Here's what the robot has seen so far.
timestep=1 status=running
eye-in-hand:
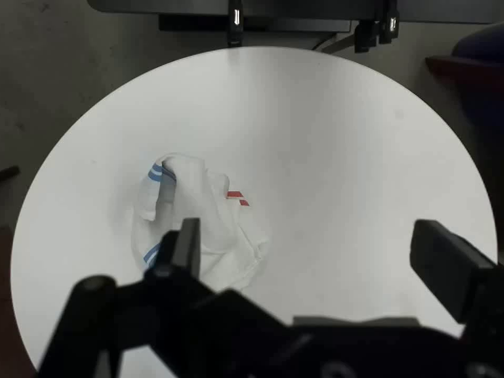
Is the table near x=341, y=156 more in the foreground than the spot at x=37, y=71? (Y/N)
Y

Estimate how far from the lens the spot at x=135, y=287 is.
Approx. 4.6 in

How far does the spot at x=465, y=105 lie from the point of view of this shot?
Approx. 59.2 in

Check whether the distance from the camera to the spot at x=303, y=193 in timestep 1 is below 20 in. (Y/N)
N

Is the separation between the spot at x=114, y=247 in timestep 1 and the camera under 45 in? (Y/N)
Y

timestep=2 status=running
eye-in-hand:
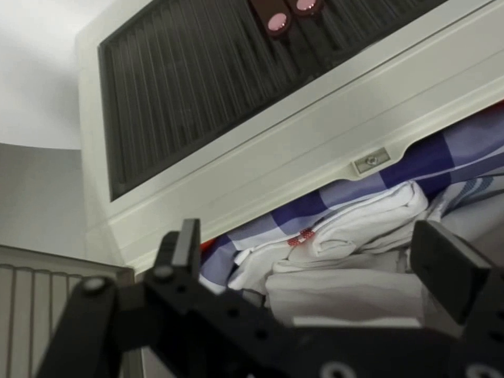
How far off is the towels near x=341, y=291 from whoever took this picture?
Approx. 13.7 in

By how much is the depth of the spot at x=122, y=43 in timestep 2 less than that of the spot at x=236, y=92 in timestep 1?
9.3 in

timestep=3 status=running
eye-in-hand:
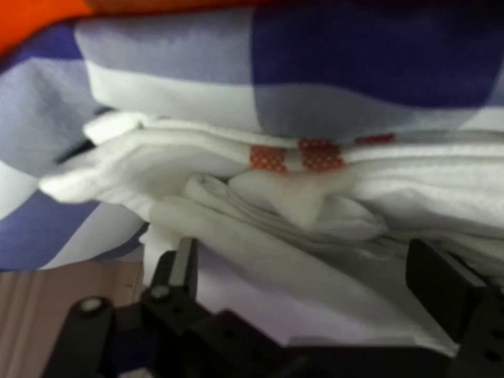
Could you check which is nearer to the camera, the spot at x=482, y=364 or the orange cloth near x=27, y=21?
The spot at x=482, y=364

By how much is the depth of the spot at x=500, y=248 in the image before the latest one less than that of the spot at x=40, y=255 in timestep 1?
12.5 in

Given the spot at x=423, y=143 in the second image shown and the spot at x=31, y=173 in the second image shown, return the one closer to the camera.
The spot at x=423, y=143 in the second image shown

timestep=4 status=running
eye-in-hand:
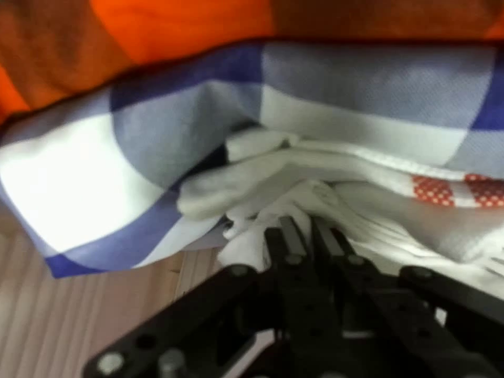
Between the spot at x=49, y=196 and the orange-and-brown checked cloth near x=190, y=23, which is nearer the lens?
The orange-and-brown checked cloth near x=190, y=23

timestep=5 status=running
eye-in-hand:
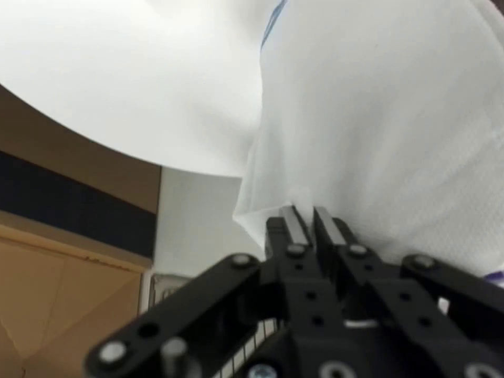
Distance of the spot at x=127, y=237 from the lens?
Approx. 45.6 in

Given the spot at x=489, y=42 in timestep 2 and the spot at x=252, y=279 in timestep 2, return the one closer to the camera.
The spot at x=489, y=42 in timestep 2

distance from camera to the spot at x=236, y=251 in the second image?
Approx. 13.3 in

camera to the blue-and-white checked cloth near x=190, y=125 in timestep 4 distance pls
Approx. 3.9 in

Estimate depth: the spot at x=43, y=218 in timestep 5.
Approx. 38.8 in

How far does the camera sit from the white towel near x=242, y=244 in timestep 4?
Approx. 6.1 in

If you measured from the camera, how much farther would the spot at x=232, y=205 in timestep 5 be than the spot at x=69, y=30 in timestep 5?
Approx. 22.7 in

